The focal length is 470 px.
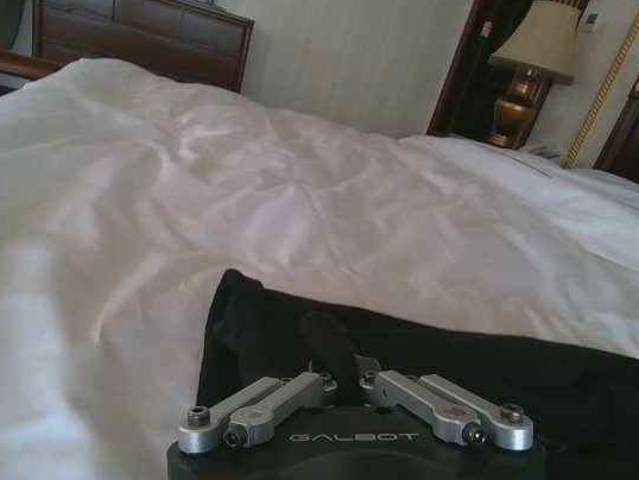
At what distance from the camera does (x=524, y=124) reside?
2.497 meters

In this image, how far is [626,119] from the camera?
2.048 meters

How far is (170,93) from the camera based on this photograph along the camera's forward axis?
1.186m

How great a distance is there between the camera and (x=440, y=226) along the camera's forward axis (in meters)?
0.718

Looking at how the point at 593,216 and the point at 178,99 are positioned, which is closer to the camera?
the point at 593,216

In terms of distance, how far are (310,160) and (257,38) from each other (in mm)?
2689

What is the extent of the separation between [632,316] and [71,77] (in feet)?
3.623

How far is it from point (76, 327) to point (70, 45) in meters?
2.839

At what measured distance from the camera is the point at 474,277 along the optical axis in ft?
1.937

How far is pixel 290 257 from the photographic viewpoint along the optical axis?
19.09 inches

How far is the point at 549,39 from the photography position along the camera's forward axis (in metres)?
2.262

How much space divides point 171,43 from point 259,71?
76.6cm

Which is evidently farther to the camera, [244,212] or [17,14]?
[17,14]

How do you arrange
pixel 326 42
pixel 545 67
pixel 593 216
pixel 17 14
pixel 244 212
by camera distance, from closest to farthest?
pixel 244 212, pixel 593 216, pixel 545 67, pixel 17 14, pixel 326 42

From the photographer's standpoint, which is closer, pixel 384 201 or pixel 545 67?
pixel 384 201

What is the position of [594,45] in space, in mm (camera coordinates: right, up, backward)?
(1362, 962, -2361)

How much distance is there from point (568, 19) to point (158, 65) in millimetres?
2158

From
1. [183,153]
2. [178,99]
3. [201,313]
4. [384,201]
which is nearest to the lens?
[201,313]

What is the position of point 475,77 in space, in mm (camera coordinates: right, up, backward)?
(1157, 1200, -3526)

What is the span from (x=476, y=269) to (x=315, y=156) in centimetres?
45.6

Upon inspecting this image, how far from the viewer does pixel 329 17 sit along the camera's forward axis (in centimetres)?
329.0

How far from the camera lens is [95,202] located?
465 mm

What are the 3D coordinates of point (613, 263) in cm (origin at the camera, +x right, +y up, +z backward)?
(55.4, -4.4, -88.2)
